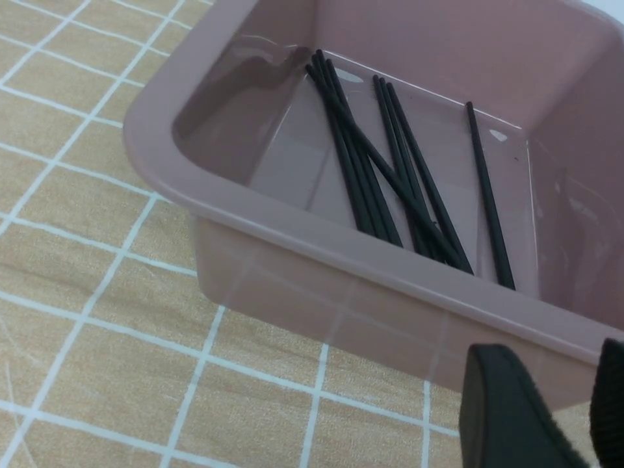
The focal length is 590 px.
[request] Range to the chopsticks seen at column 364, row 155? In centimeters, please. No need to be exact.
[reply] 37cm.
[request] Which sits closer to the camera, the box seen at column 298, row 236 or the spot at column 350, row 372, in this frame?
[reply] The box seen at column 298, row 236.
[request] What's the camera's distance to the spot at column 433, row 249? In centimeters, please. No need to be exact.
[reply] 33cm.
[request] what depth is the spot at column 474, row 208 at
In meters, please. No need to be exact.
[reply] 0.37m.
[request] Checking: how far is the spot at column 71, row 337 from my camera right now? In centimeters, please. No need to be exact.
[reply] 24cm.
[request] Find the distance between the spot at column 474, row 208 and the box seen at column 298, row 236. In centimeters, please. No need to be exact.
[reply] 22cm.
